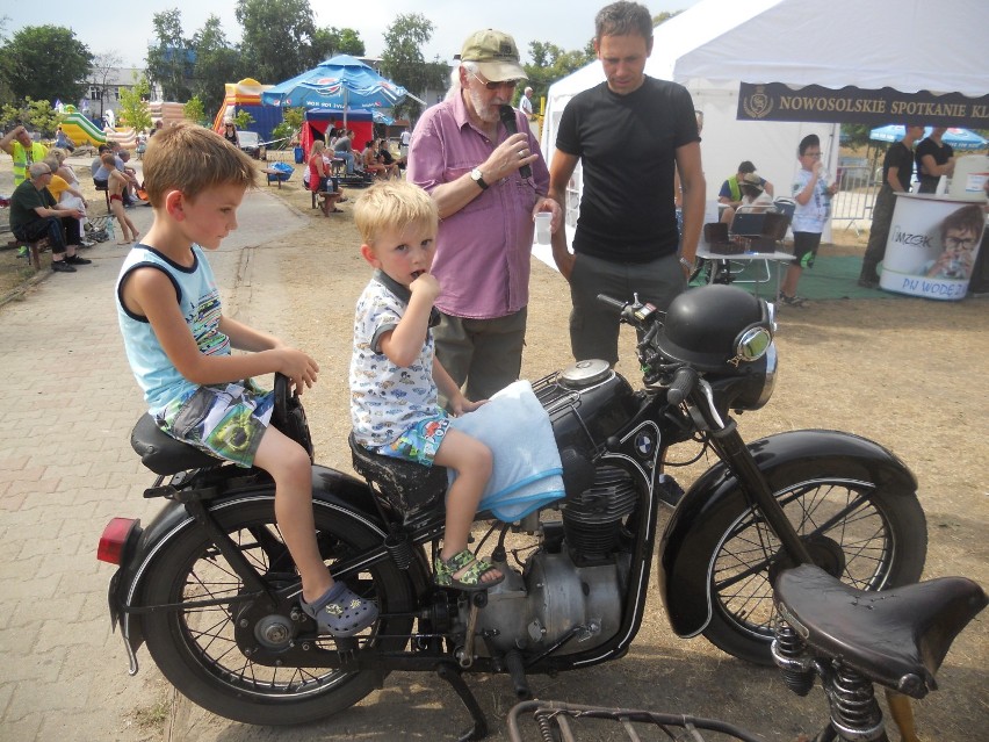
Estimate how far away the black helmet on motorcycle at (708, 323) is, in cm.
213.1
